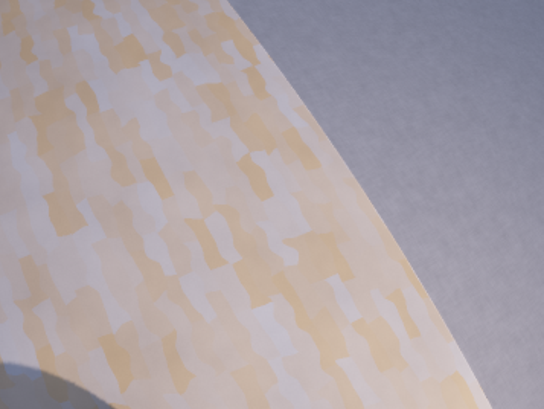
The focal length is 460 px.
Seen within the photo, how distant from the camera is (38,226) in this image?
23.8cm

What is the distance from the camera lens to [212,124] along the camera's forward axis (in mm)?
286

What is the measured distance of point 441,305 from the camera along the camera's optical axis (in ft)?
4.13

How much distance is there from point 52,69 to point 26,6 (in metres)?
0.08

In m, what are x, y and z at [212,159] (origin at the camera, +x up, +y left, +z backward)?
(0.027, 0.036, -0.275)

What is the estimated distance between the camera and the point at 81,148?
26.3 cm

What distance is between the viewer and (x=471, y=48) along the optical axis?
5.933 feet

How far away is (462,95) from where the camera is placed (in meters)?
1.66

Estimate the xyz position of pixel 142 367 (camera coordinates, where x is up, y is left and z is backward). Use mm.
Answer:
(-82, 66, -217)

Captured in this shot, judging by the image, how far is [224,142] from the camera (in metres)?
0.28

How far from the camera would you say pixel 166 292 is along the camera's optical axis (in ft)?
0.77

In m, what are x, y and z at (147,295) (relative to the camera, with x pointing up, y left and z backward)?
(-0.047, 0.066, -0.233)

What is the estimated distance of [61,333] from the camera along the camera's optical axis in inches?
8.49
